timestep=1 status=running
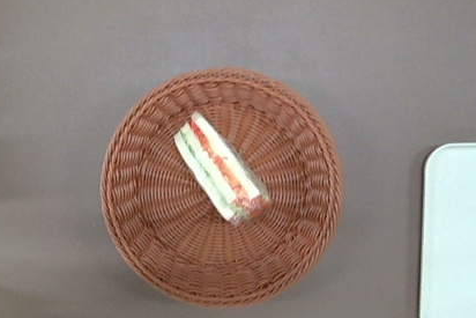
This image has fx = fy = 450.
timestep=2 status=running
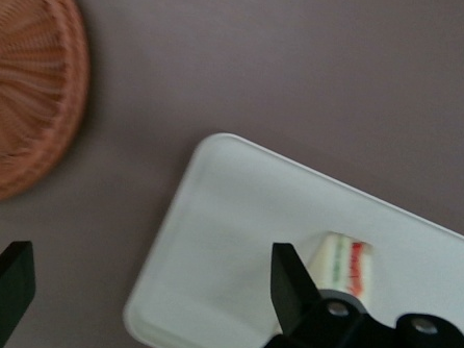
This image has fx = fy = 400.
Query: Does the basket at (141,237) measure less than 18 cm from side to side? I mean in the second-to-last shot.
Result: no
